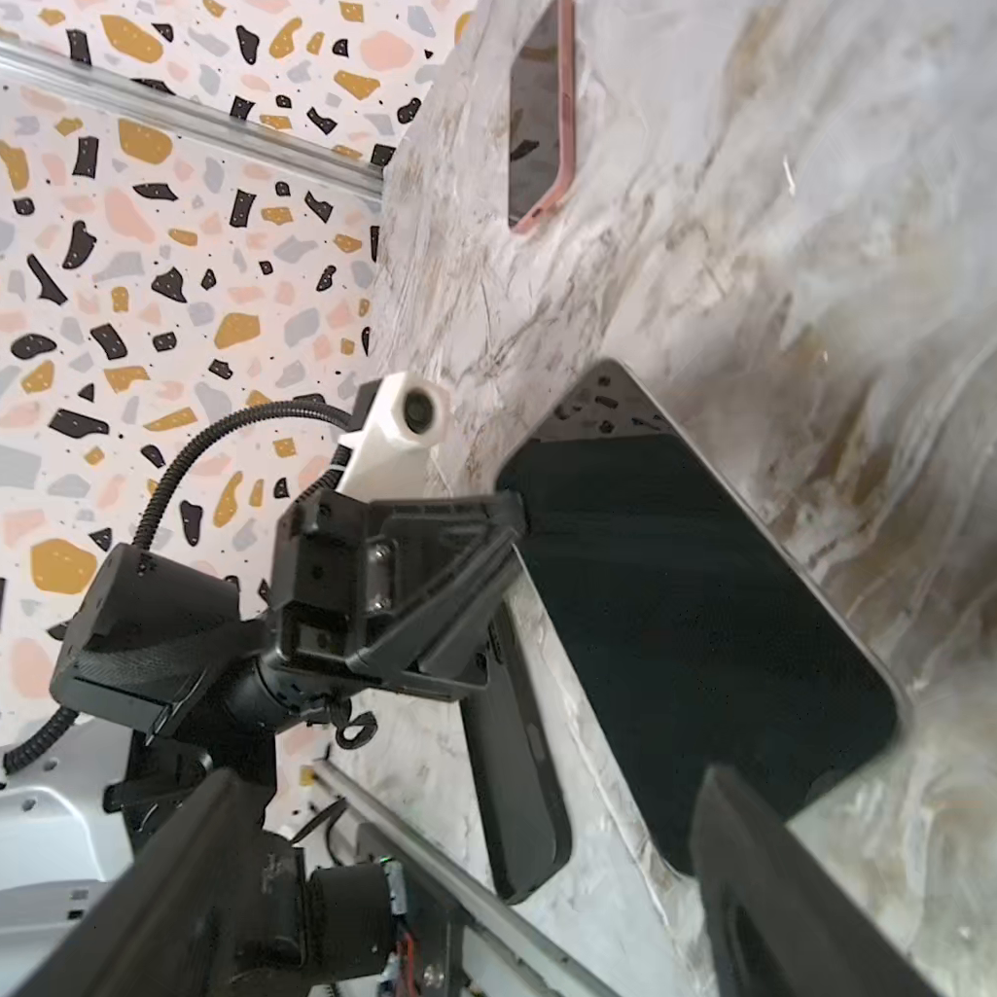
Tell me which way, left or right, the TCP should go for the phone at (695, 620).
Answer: Right, judging by the image.
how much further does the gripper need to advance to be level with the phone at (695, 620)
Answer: The phone at (695, 620): 0.073 m.
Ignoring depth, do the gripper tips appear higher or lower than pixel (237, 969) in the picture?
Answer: In the picture, the gripper tips appear higher than pixel (237, 969).
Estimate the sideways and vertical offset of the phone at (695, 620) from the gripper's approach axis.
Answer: Shift 0.061 m to the right and 0.034 m down.
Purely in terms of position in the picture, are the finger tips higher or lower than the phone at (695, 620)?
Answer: The finger tips are lower in the picture.
